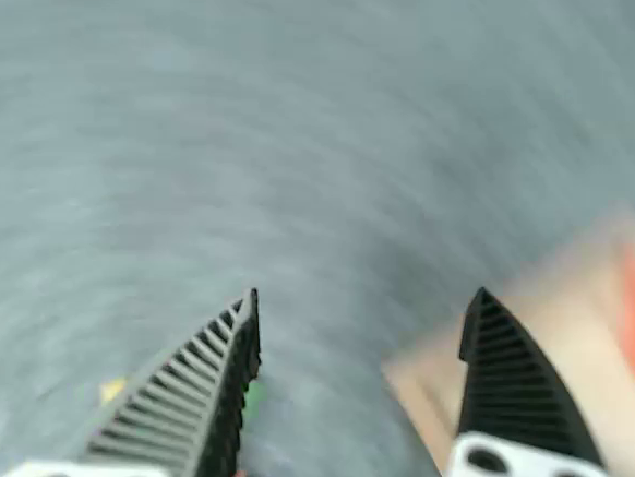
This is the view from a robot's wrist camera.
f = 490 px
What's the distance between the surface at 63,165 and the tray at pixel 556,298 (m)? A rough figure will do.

approx. 0.25 m

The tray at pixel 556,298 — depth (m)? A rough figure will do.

approx. 0.20 m

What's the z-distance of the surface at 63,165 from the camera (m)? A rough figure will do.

approx. 0.27 m

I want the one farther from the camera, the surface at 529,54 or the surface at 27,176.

the surface at 27,176

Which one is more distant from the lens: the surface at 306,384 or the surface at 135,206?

the surface at 135,206

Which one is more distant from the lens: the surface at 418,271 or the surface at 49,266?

the surface at 49,266

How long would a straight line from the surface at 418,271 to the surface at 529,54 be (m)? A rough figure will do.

approx. 0.12 m

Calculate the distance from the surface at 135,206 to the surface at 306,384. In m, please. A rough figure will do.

approx. 0.13 m

